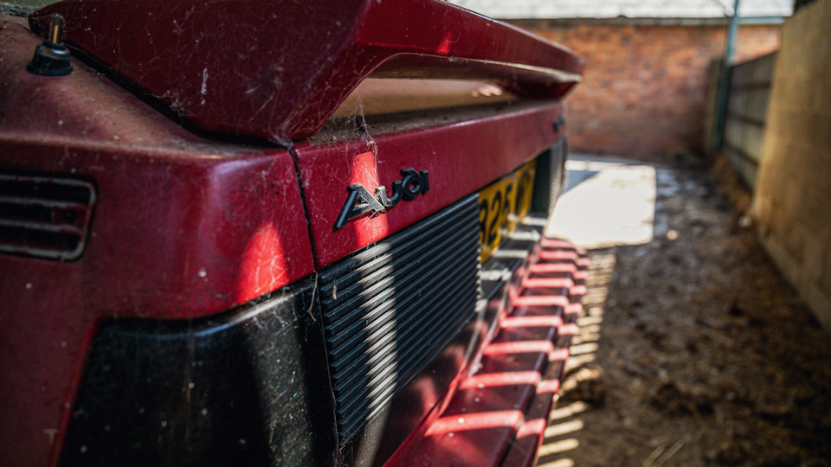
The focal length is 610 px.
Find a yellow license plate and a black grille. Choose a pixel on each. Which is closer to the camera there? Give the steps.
Yellow license plate: at (504, 207), depth: about 107.6 cm
Black grille: at (397, 310), depth: about 68.9 cm
Depths: 68.9 < 107.6
Answer: black grille
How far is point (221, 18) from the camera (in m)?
0.563
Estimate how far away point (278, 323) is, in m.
0.558
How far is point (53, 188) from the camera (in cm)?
53.0
